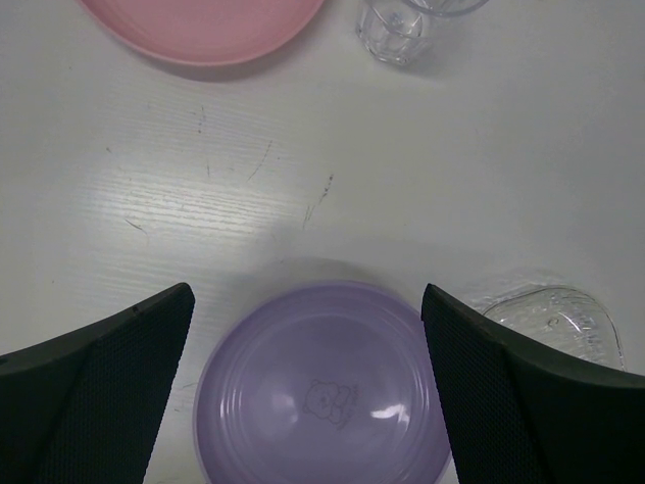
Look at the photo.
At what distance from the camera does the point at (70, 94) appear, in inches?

Approximately 11.3 in.

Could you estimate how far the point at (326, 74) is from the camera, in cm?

Approximately 31.0 cm.

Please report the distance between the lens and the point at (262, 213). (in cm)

Approximately 30.6 cm.

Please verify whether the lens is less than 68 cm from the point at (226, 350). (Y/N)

Y.

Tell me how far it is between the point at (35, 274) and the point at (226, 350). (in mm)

Approximately 149 mm.

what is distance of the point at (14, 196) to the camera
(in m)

Approximately 0.284 m.

